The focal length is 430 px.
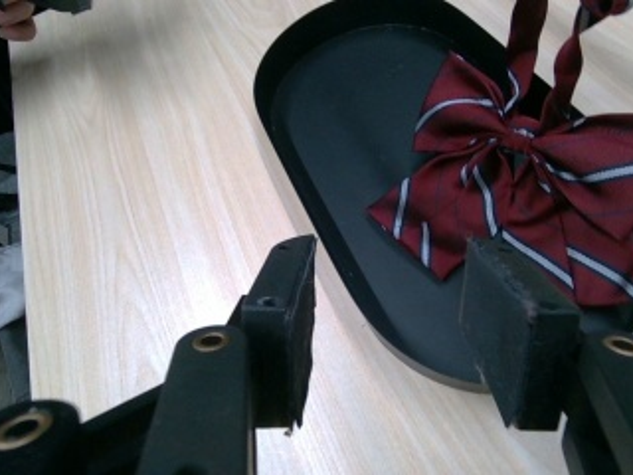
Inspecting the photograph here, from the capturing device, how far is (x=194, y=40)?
1.305ft

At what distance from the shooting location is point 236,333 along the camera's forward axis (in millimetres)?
71

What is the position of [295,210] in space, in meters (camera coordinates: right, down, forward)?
(-0.013, -0.017, 0.277)

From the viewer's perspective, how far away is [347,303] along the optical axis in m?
0.238

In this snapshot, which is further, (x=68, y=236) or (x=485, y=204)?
(x=68, y=236)

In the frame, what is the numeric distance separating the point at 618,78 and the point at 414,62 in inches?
5.25

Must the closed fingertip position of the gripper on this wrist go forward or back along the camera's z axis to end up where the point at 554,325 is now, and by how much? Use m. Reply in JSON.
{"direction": "back", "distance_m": 0.044}

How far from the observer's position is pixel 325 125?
0.302 meters

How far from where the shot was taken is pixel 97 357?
0.264 m

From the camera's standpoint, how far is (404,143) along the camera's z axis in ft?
0.907

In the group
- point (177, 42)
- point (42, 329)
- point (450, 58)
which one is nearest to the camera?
point (450, 58)

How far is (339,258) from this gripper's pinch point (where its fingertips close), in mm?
136

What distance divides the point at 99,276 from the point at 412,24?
0.286 m

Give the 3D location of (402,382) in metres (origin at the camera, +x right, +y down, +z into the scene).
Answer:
(0.043, 0.072, 0.211)

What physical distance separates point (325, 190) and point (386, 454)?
6.07 inches

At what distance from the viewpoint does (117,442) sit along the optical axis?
6.4 cm

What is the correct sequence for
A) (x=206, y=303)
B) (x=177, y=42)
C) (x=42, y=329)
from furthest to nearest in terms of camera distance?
1. (x=177, y=42)
2. (x=42, y=329)
3. (x=206, y=303)

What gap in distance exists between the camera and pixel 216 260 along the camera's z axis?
0.275 metres

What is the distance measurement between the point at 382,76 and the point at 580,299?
0.202 meters

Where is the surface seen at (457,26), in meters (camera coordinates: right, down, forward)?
(0.097, -0.144, 0.287)

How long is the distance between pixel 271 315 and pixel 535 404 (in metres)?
0.048

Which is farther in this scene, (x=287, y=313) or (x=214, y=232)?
(x=214, y=232)

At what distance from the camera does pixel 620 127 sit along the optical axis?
0.587 feet

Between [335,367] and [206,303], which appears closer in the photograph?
[335,367]

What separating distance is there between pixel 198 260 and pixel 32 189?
174 mm

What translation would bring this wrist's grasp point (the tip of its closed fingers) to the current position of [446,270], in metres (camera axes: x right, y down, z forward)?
(0.052, 0.011, 0.113)

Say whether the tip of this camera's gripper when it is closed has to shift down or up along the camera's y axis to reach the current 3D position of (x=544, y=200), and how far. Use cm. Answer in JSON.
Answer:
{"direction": "up", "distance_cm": 2.5}
